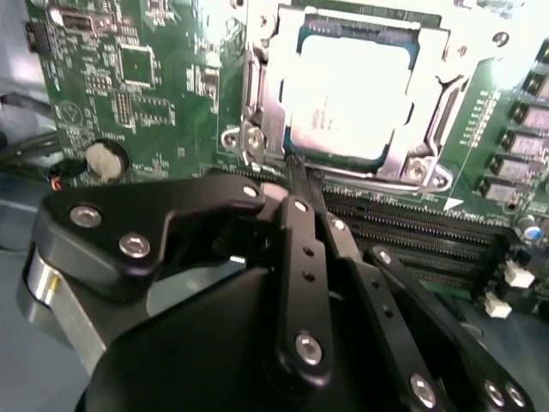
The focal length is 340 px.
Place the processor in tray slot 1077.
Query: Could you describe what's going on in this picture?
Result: A black robotic gripper with metal screws reaches over a green computer motherboard. A shiny processor sits in a metal socket frame near the top, with long black memory slots just below it. The board rests on a grey surface, with some dark cables at the left edge.
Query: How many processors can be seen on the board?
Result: Just one.
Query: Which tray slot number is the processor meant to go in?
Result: The processor should go in tray slot 1077.
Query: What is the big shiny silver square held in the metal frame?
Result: It is a computer processor sitting in its socket.
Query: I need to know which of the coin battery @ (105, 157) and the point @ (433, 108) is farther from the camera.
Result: coin battery
